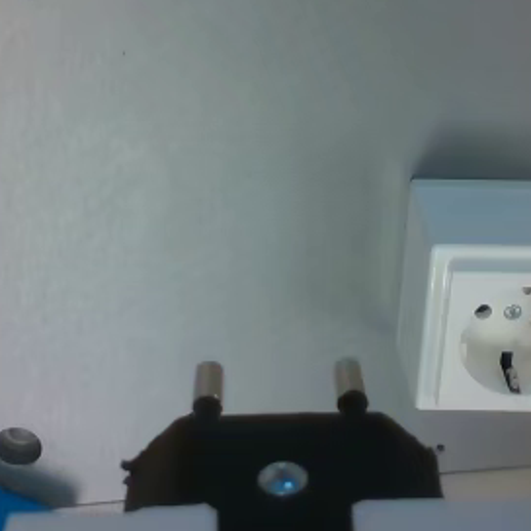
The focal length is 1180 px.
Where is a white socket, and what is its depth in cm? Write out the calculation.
Position in the image: (514, 264)
Edges: (513, 410), (517, 182)
Size in pixels = sqrt((517 - 513)**2 + (410 - 182)**2) = 228 px
True size ~ 7.4 cm
Depth = focal length * true size / size in pixels = 1180 * 7.4 / 228 = 38.3 cm
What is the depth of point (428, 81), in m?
0.379
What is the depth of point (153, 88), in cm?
37.9
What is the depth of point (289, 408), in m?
0.438
